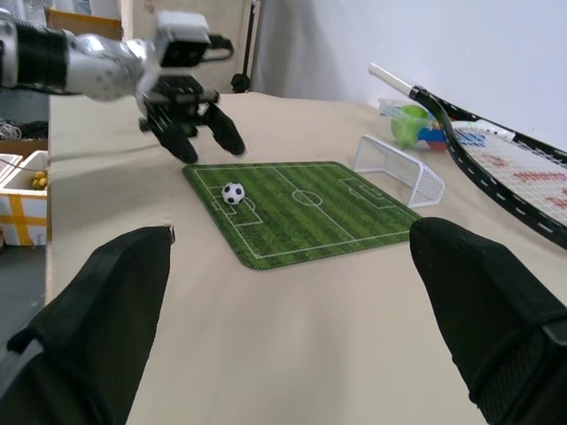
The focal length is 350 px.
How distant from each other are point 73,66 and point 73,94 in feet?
0.114

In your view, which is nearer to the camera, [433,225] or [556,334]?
[556,334]

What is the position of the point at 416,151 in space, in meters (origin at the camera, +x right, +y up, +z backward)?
(0.259, 0.112, -0.649)

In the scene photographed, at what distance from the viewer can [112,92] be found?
0.374 metres

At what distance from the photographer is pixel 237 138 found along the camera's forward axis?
15.80 inches

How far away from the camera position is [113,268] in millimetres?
70

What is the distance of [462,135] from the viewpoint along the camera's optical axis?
1.858 ft

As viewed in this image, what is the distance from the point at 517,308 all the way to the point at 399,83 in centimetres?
76.4

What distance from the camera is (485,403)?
71mm

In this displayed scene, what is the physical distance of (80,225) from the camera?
281 mm

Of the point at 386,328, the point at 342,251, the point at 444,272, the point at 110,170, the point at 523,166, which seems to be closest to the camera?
the point at 444,272

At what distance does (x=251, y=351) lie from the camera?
0.662ft

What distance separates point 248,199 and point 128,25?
1.045 meters

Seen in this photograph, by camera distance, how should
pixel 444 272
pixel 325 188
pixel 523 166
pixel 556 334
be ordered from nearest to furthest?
pixel 556 334, pixel 444 272, pixel 325 188, pixel 523 166

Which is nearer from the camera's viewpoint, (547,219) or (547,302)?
(547,302)

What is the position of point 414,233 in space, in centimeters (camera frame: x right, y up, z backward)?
(3.8, -0.6, -9.7)

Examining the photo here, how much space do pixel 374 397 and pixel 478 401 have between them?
13.0cm

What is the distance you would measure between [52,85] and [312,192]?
0.951ft

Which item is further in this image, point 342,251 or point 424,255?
point 342,251

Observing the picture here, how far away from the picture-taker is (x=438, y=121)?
615mm

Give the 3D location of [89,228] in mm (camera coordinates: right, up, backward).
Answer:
(-152, -14, -280)

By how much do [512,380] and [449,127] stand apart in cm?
57.0

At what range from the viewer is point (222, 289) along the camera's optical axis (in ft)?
0.800
